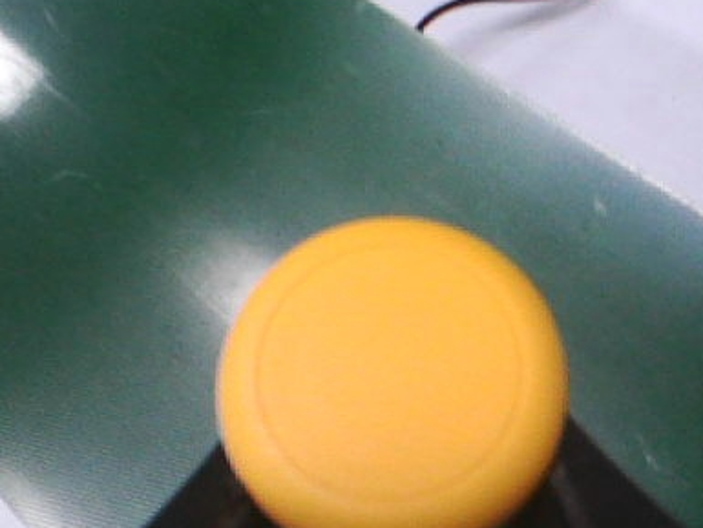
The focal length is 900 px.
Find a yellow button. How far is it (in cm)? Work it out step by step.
Position in the image: (391, 402)
Opposite edges: (241, 314), (548, 468)
Span in pixels = √((548 − 241)² + (468 − 314)²) = 343 px
True span ≈ 3.2 cm
Depth = focal length × true span / span in pixels = 900 × 3.2 / 343 = 8.4 cm
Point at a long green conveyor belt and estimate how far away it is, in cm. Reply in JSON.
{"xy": [92, 97], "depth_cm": 24.0}
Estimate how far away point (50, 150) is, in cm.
23.6
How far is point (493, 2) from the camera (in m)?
0.296
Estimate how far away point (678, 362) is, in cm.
18.7
